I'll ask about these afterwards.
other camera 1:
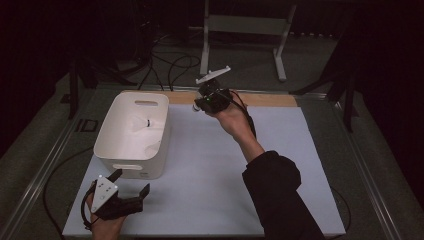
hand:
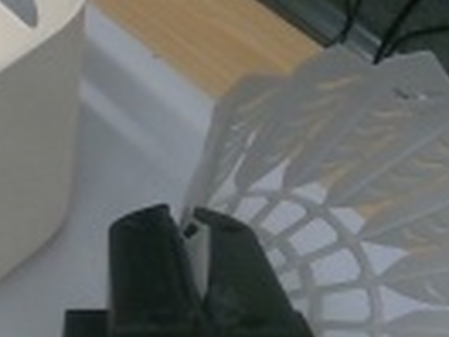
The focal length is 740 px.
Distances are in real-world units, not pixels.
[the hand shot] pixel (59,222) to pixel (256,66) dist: 18.4 cm
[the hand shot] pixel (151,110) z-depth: 40.0 cm
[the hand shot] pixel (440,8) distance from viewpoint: 146.8 cm
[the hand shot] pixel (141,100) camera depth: 40.2 cm
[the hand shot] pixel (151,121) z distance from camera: 39.6 cm
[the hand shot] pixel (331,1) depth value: 143.8 cm
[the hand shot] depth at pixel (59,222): 32.7 cm
